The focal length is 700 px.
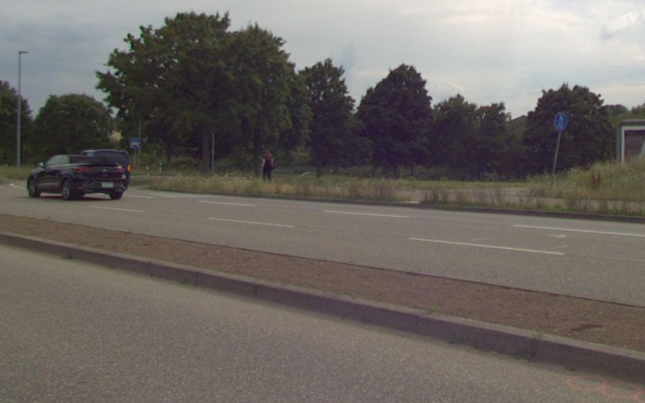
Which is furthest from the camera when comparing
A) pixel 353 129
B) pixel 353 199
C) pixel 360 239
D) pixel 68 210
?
pixel 353 129

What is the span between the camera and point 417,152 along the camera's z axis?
76.4m

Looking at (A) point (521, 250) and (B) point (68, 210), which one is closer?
(A) point (521, 250)

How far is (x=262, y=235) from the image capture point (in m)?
13.6

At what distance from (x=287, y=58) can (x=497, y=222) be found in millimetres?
41363

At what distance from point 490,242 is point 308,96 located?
177 feet

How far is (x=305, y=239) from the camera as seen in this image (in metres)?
12.7

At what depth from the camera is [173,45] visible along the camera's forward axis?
5105 cm

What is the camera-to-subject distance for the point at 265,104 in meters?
54.7

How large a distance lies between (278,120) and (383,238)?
41.8 m

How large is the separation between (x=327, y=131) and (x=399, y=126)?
28.9ft

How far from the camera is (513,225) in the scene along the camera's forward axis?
1601 centimetres

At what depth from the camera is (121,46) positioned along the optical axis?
167ft

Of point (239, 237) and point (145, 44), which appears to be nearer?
point (239, 237)

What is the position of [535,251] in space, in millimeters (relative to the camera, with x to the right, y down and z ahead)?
(3320, 764, 10813)

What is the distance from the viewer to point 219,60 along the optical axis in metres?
50.8

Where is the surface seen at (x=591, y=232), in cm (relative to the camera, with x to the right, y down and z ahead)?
(561, 65, 1432)

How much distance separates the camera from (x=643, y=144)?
184 feet

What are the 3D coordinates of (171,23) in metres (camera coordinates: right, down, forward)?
(-11.61, -13.43, 55.15)

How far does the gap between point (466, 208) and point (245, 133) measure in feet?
142

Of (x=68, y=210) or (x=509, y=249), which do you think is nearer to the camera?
(x=509, y=249)

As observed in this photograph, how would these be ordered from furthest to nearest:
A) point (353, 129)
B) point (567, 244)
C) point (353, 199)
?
point (353, 129) > point (353, 199) > point (567, 244)

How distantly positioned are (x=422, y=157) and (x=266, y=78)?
26990 mm
